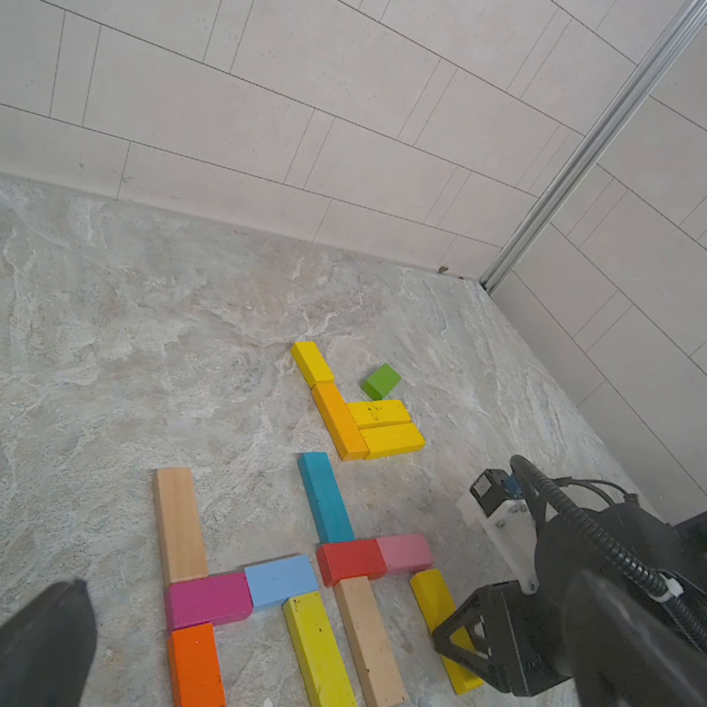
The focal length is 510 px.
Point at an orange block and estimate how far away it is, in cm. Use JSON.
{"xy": [334, 411], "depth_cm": 56.4}
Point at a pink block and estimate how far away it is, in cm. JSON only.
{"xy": [203, 601], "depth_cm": 35.9}
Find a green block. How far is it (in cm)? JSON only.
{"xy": [385, 379], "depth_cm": 65.0}
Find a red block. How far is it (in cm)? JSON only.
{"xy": [345, 560], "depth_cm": 44.2}
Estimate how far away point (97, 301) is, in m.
0.52
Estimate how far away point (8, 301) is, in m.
0.47
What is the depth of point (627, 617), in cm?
7.6
